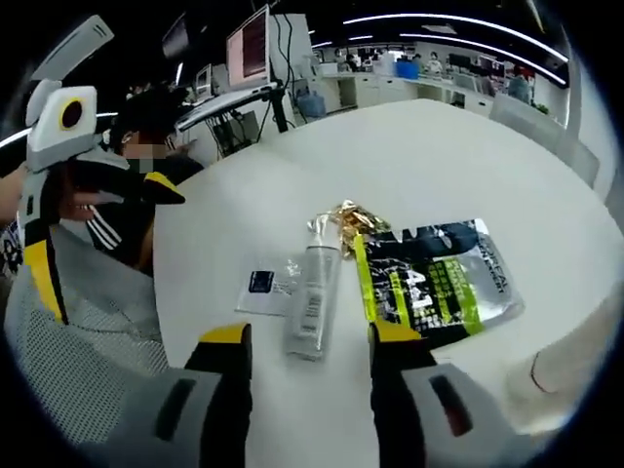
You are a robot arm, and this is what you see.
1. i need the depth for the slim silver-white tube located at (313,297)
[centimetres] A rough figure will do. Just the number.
13
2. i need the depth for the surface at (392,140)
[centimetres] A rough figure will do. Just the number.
36
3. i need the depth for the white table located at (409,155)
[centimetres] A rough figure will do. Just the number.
31
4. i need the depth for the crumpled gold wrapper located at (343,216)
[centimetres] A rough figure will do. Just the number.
22
